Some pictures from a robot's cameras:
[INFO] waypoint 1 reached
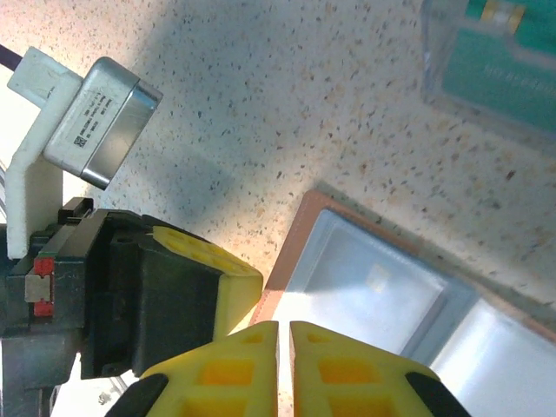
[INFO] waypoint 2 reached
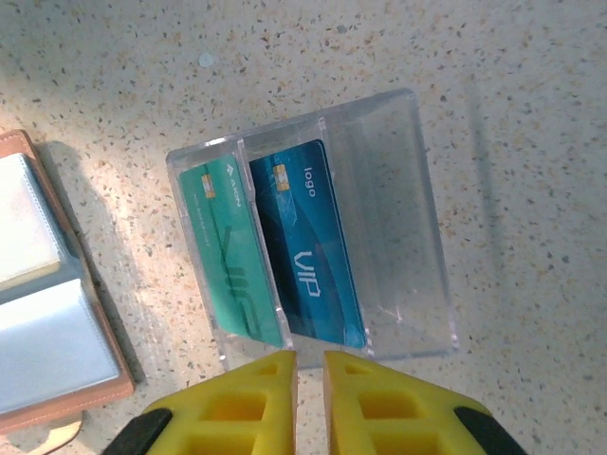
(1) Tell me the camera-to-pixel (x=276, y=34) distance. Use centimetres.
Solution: 18.8cm
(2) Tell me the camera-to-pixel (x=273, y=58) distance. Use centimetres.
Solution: 19.0cm
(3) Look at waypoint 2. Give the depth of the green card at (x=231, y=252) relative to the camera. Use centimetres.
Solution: 17.3cm
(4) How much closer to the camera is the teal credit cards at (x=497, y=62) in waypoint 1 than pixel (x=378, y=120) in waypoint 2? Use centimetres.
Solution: 8.5cm
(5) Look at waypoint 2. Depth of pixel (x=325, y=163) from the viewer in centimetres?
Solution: 14.1cm
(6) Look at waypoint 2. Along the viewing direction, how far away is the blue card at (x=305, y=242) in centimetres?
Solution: 15.9cm
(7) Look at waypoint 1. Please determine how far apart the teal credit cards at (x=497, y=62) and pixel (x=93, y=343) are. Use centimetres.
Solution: 18.1cm
